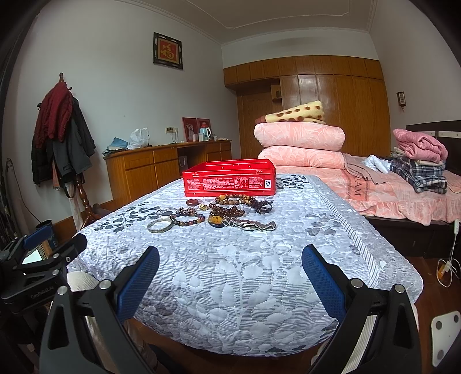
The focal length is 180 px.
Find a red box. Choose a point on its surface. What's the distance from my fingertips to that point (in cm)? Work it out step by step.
Where the fingertips would meet: pixel (232, 244), depth ≈ 12.9 cm
Red box: pixel (248, 177), depth ≈ 43.4 cm
Forward = object depth − fingertip depth = 43.4 − 12.9 = 30.5 cm
Right of the fingertips ≈ 4.4 cm
Down from the fingertips ≈ -8.3 cm
Distance = √(forward² + right² + down²) = √(30.5² + 4.4² + (-8.3)²) = 31.9 cm
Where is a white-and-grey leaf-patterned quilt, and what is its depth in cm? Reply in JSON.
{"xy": [228, 290], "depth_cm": 17.0}
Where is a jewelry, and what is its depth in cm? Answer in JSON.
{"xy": [160, 220], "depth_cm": 32.8}
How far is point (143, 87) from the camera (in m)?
1.92
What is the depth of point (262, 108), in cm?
393.2
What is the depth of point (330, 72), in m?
2.46
